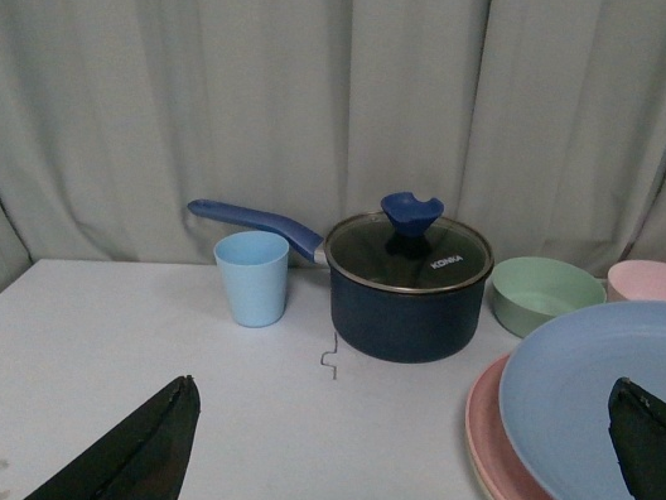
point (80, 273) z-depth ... 25.4 inches
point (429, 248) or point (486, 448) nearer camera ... point (486, 448)
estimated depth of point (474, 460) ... 14.1 inches
